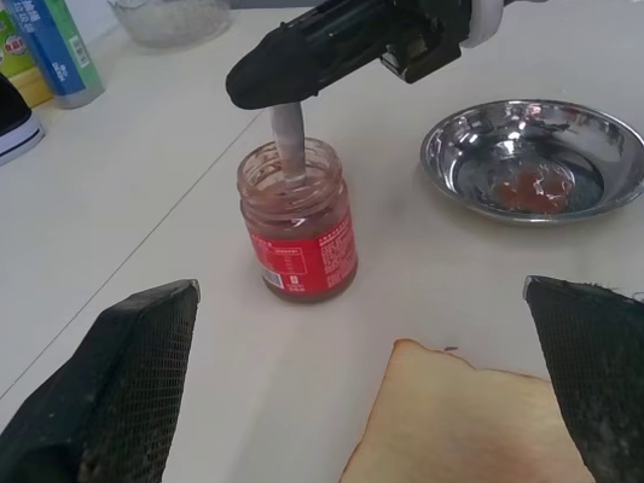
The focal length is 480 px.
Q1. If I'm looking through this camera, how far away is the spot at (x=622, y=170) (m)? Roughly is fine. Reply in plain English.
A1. Roughly 0.29 metres from the viewpoint.

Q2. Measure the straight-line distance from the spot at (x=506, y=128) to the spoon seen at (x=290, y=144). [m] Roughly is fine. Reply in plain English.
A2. approx 0.20 metres

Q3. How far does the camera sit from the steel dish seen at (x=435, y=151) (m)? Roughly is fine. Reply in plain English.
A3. It's about 0.33 metres away.

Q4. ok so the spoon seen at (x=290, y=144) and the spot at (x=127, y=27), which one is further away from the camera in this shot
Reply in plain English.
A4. It would be the spot at (x=127, y=27).

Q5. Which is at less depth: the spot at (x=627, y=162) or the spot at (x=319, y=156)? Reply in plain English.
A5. The spot at (x=319, y=156) is nearer.

